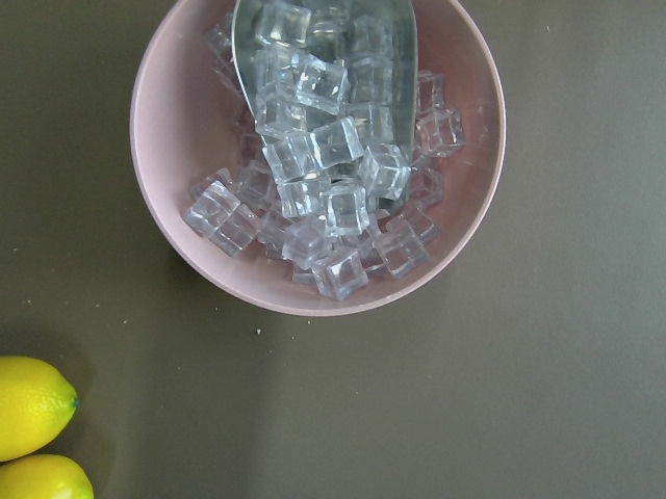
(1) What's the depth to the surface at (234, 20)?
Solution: 255 mm
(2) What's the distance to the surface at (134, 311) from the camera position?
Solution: 355 mm
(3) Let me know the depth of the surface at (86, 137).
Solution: 356 mm
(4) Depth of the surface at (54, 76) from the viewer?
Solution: 356 mm
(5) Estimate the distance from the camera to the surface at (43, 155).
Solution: 356 mm
